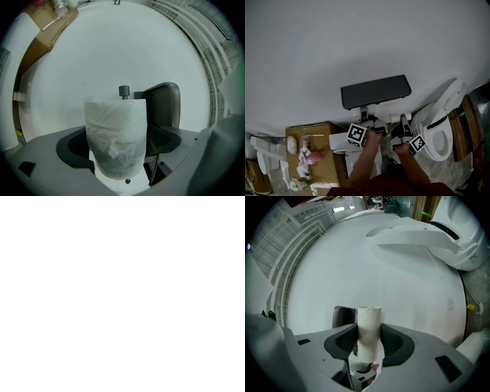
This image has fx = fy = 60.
- Where along the depth axis is the surface at [80, 76], counting from the camera in m?
= 0.139
- If you stretched a string from the surface at [76, 125] straight to the surface at [84, 57], how long would it be in m?
= 0.207
- Which is the far one, the surface at [174, 115] or the surface at [76, 125]?
= surface at [76, 125]
- What's the range from the camera to the surface at [86, 53] in m?
= 0.143
- Where along the depth axis is the surface at [149, 63], counting from the camera in m?
= 0.170
- Work out how far the surface at [84, 57] is from the camera's viewpoint. In m, please.
= 0.142
- How far away does the surface at [143, 92] sit from the point where this was shot in m?
= 0.157
